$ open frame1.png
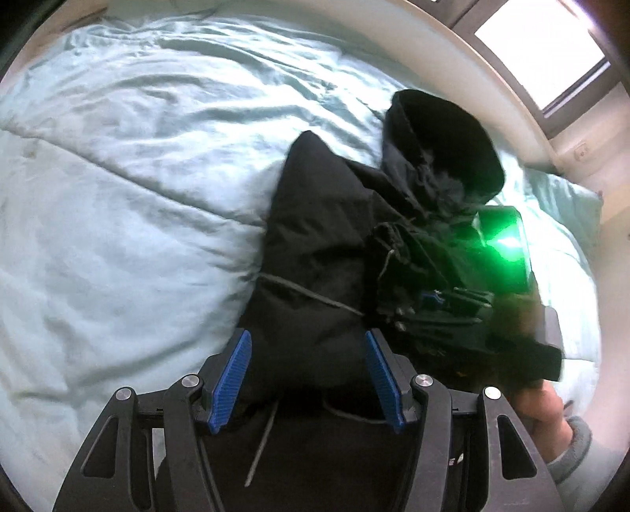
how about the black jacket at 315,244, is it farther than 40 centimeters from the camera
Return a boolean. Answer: false
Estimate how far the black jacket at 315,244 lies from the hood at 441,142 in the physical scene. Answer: approximately 28.9 centimeters
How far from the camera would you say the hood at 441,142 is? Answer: approximately 29.8 centimeters
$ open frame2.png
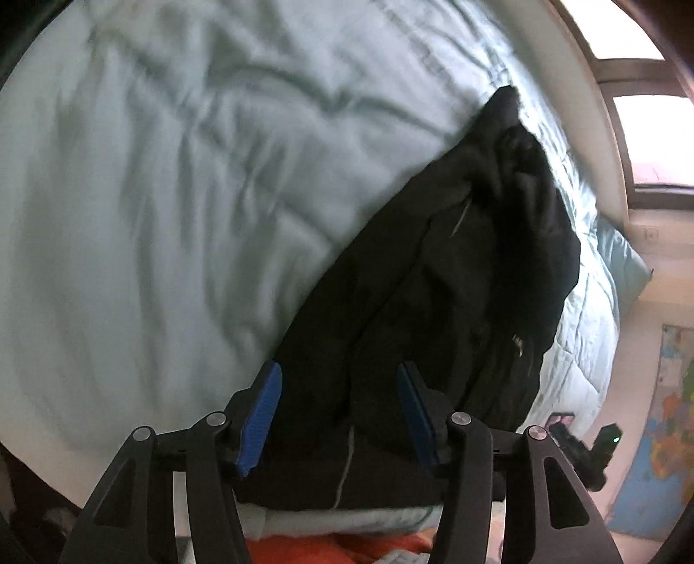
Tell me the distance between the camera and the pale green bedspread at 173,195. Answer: approximately 12.8 centimeters
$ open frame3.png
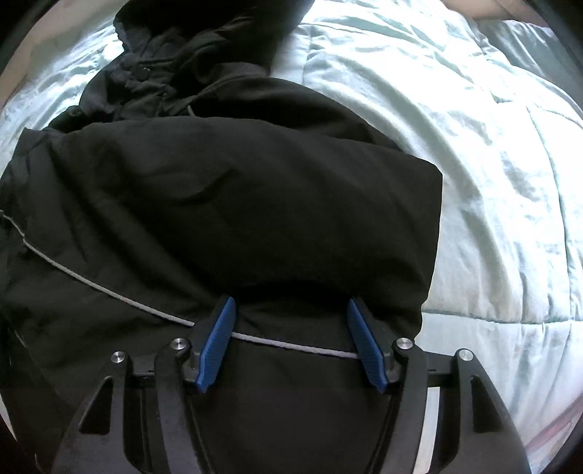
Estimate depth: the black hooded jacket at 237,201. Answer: approximately 9.5 centimeters
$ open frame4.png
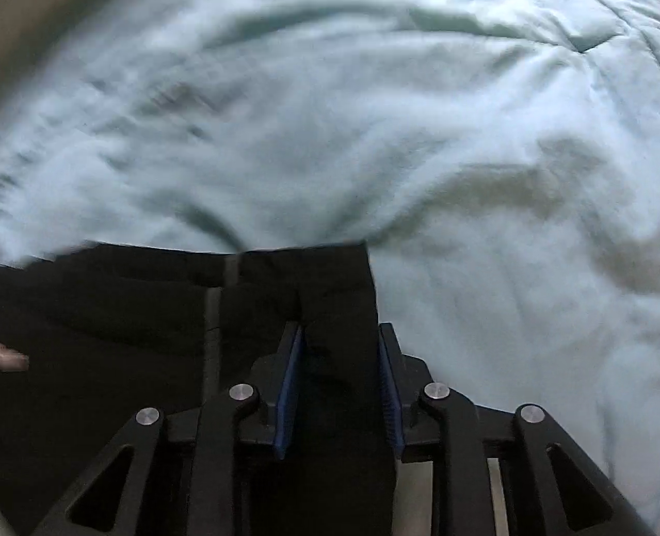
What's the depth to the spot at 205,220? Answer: approximately 17.2 centimeters
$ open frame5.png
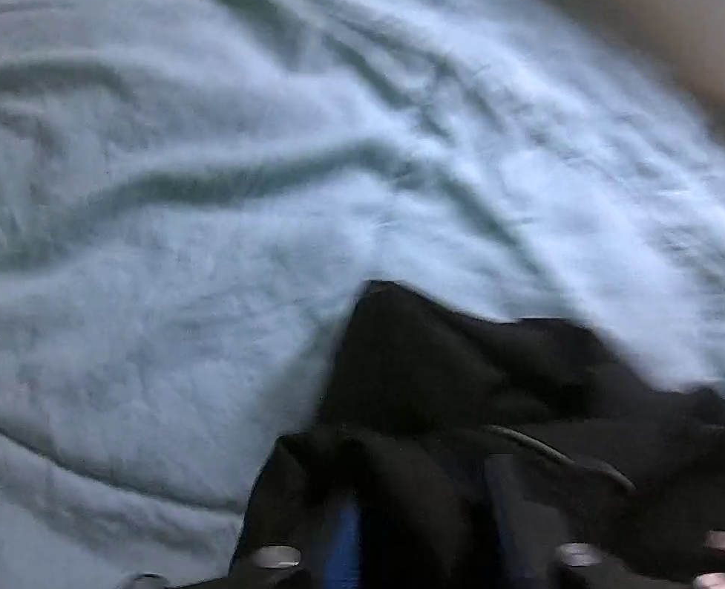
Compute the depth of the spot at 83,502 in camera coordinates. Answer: approximately 13.5 centimeters
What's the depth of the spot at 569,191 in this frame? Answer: approximately 31.0 centimeters
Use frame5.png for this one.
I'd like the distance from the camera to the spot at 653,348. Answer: approximately 29.8 centimeters
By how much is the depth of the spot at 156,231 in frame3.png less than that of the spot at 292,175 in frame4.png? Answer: 6.0 centimeters
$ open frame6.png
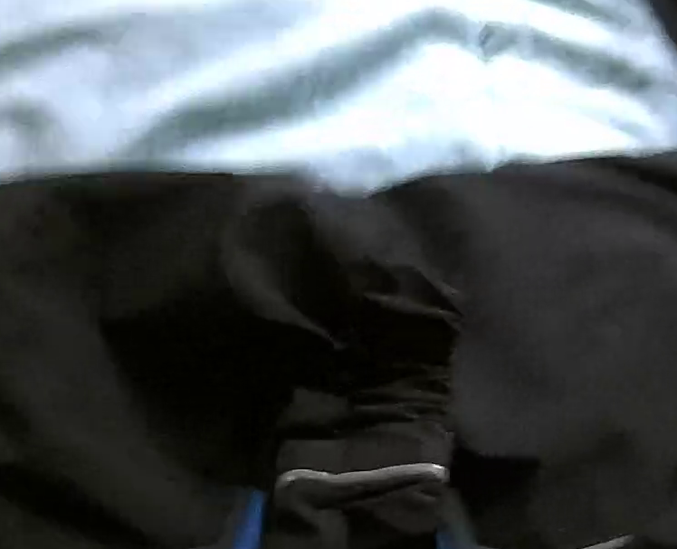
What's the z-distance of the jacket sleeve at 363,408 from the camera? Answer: approximately 11.4 centimeters
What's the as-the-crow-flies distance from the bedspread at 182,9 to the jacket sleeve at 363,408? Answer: approximately 18.0 centimeters
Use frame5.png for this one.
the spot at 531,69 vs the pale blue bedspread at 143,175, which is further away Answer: the spot at 531,69
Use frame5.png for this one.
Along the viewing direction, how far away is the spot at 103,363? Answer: approximately 15.6 centimeters
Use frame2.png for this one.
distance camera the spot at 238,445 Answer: approximately 6.5 centimeters
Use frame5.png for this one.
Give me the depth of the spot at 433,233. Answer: approximately 24.4 centimeters
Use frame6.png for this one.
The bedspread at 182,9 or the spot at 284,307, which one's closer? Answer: the spot at 284,307
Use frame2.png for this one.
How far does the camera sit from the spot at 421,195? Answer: approximately 19.3 centimeters
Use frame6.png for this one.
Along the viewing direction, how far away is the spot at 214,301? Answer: approximately 12.4 centimeters
